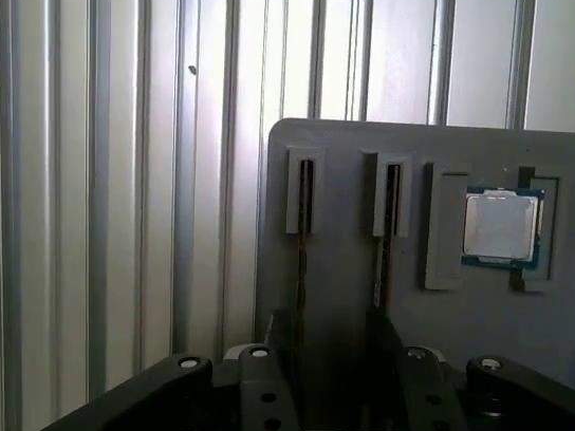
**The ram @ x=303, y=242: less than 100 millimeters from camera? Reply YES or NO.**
NO.

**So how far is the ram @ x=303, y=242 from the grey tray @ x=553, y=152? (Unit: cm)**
13 centimeters.

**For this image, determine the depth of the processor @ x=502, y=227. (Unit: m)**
0.19 meters.

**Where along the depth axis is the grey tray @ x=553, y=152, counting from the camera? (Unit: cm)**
19 centimeters.

